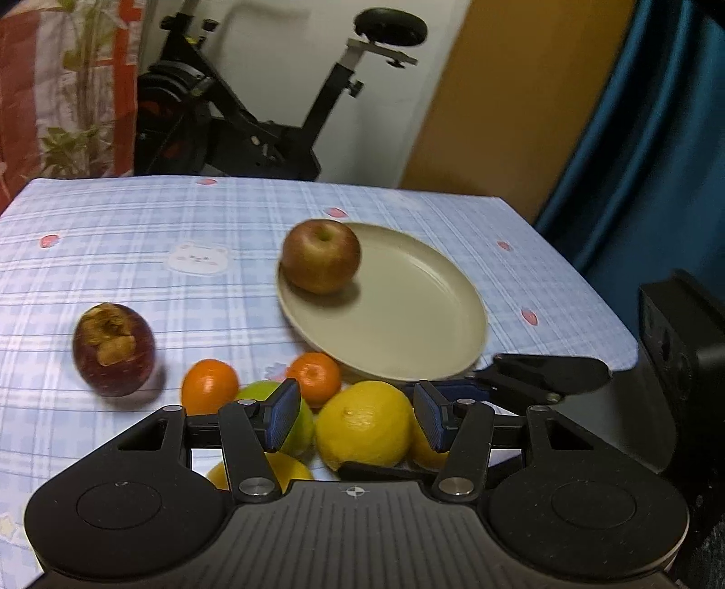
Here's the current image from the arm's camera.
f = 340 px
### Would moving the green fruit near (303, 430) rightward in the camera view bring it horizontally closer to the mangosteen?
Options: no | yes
no

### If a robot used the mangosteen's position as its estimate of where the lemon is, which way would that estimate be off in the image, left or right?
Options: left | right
left

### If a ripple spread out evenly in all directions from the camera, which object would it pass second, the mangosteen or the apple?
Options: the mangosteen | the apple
the apple

